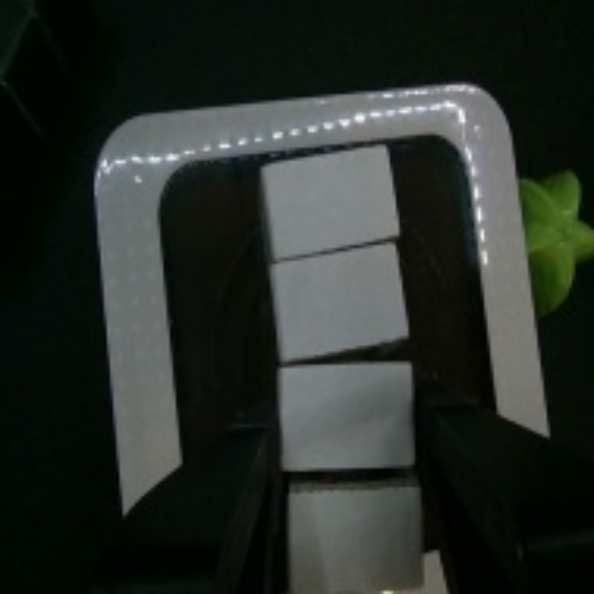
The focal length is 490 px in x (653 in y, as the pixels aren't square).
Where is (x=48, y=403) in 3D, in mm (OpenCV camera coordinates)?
(-94, 31, 192)

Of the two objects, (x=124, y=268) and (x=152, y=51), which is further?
(x=152, y=51)

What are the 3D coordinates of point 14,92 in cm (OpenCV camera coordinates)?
(-9.1, -5.0, 16.8)

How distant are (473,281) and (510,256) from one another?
0.02 m

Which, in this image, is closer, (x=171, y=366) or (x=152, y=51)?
(x=171, y=366)

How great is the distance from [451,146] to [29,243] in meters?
0.16

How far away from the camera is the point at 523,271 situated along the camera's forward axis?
17.5cm

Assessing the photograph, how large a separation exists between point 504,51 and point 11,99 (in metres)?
0.20

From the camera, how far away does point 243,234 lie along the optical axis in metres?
0.17

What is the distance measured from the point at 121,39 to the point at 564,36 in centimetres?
19.8

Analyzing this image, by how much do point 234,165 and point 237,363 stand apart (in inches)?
1.97

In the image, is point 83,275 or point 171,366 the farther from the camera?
point 83,275

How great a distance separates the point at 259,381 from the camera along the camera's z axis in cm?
16.4

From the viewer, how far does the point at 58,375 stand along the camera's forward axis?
0.635ft

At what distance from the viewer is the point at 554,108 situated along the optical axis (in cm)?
22.1

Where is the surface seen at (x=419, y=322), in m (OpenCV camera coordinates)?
(0.044, 0.007, 0.174)

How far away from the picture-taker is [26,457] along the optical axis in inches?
7.46

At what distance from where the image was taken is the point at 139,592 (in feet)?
0.23

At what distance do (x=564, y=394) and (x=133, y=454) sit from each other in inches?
6.93

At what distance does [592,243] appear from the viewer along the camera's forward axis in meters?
0.19

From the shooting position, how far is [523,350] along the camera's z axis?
172 millimetres
